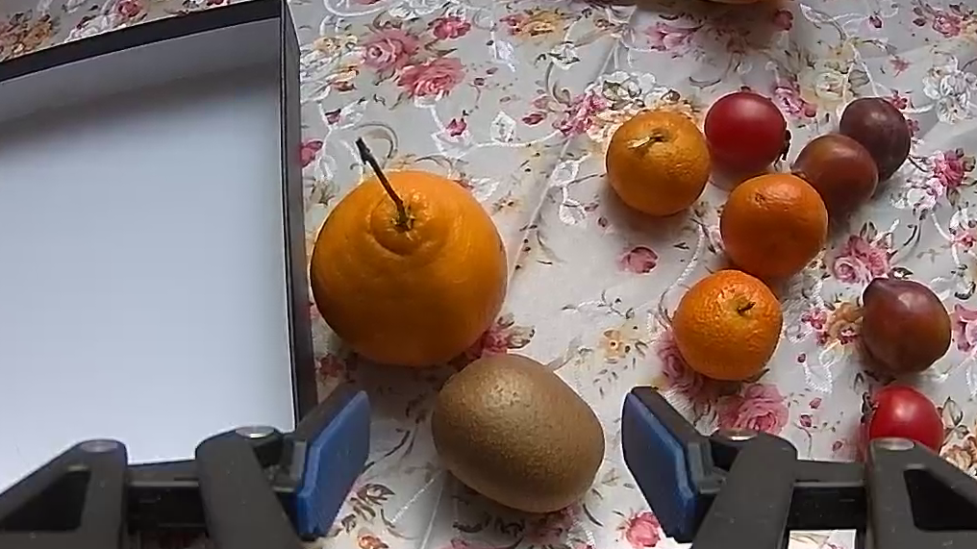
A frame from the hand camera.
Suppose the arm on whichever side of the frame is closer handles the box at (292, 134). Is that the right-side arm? No
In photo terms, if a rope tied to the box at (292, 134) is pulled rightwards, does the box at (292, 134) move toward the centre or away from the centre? Toward the centre
